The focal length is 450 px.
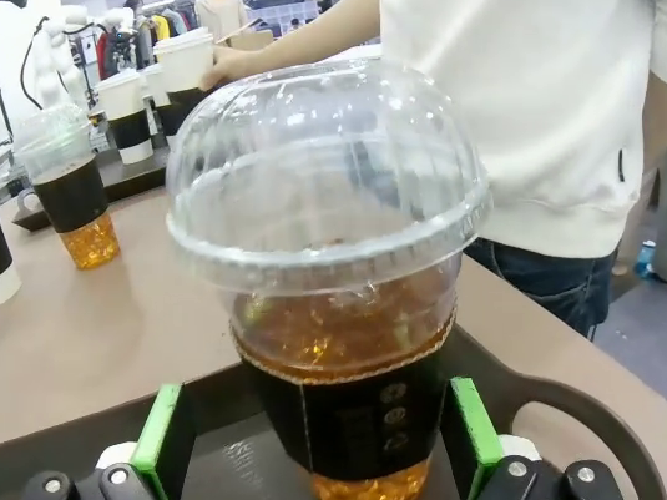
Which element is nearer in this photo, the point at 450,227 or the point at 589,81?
the point at 450,227

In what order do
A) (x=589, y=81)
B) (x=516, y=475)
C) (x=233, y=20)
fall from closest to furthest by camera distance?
(x=516, y=475) → (x=589, y=81) → (x=233, y=20)

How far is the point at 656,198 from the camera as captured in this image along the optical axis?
1734 mm

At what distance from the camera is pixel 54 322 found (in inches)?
14.24

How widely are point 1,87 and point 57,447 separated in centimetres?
274.6

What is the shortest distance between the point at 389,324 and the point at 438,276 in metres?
0.02

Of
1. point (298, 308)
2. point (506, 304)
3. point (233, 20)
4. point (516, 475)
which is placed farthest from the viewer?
point (233, 20)

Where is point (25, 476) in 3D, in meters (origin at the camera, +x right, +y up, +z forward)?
(-0.185, -0.135, 0.200)

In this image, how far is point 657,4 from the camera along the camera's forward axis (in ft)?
0.91

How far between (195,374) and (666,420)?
292 mm

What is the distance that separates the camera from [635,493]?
0.513ft

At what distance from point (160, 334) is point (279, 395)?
23.5cm

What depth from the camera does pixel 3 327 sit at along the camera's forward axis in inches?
14.33

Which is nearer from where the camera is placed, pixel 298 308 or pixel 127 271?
pixel 298 308

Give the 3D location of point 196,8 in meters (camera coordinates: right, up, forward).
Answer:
(-1.353, 2.430, 3.927)

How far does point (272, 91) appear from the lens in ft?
0.34

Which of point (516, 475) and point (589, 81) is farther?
point (589, 81)

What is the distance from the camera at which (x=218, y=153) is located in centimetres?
10.0

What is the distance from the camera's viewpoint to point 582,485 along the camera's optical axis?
0.252 feet

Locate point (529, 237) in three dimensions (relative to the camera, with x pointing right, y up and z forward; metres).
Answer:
(0.197, 0.014, 0.427)

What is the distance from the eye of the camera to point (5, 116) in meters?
2.05

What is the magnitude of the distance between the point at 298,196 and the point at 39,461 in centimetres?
23.9

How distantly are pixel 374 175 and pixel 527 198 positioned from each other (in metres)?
0.36
